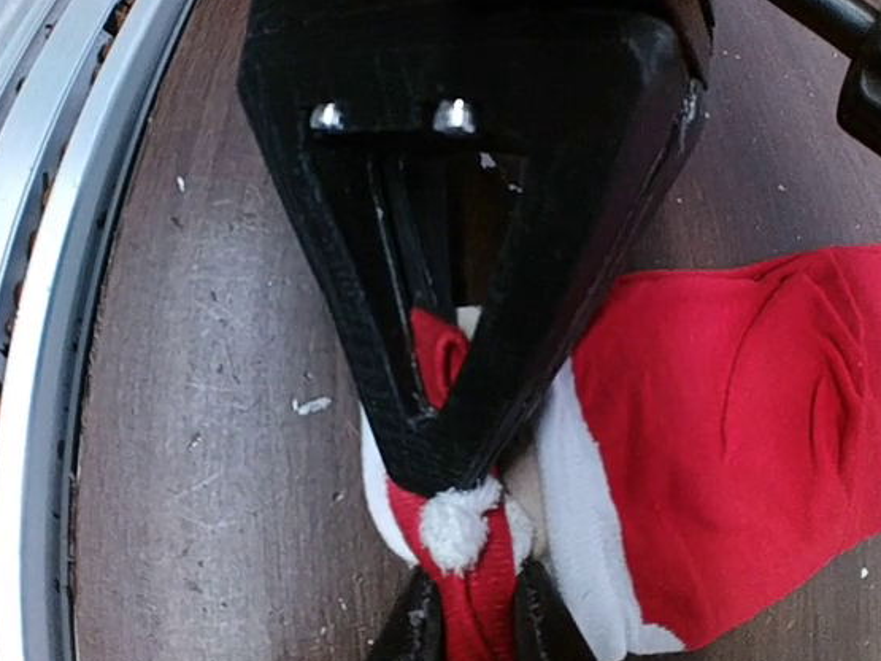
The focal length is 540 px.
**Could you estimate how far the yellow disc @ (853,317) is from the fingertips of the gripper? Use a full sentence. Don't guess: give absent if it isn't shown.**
absent

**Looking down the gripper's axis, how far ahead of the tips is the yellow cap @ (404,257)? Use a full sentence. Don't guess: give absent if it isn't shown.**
absent

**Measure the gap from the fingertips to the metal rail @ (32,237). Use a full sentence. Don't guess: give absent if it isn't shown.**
Measured from the fingertips, the metal rail @ (32,237) is 13.7 centimetres away.

